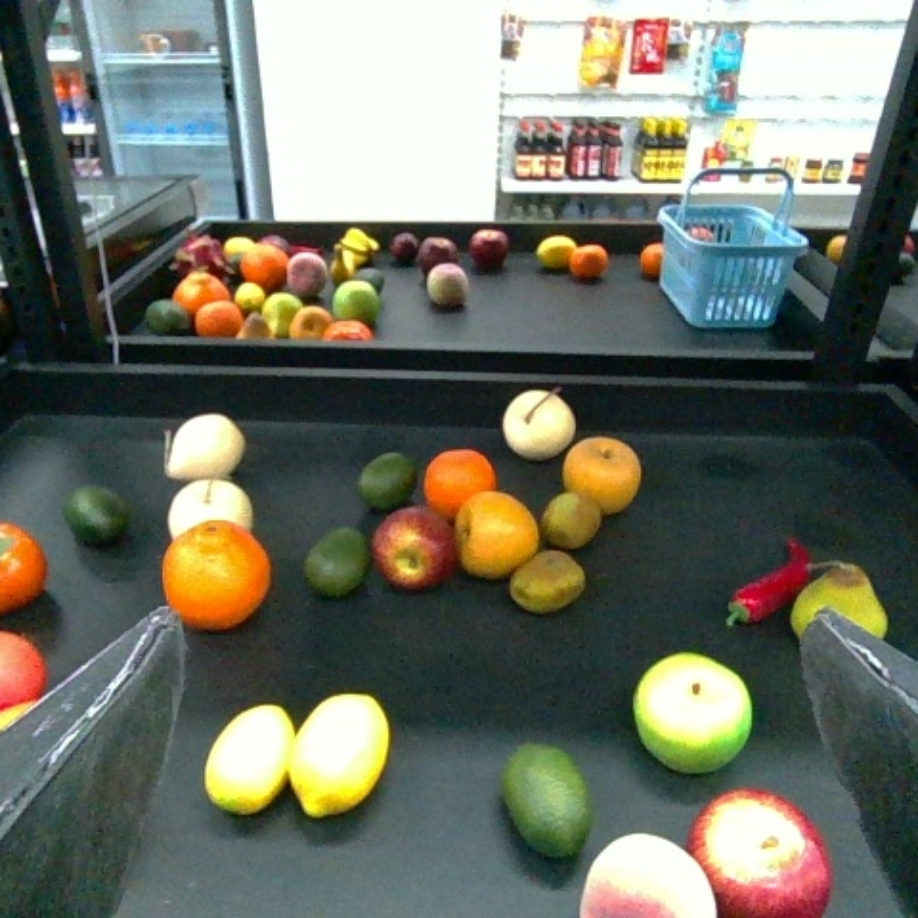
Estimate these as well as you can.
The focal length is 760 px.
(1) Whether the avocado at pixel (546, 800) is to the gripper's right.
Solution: yes
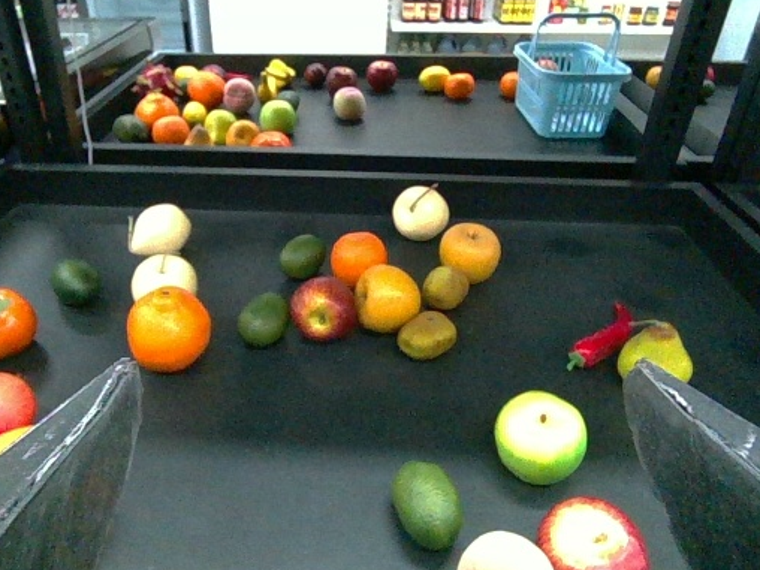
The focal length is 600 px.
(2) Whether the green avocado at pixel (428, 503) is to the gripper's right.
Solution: yes
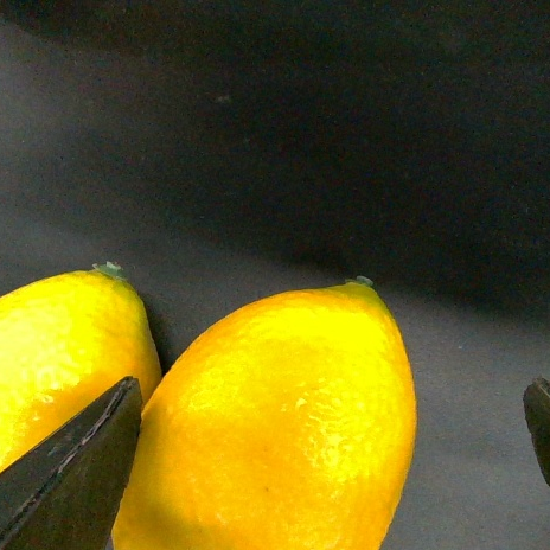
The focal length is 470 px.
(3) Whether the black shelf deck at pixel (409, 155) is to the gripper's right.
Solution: yes
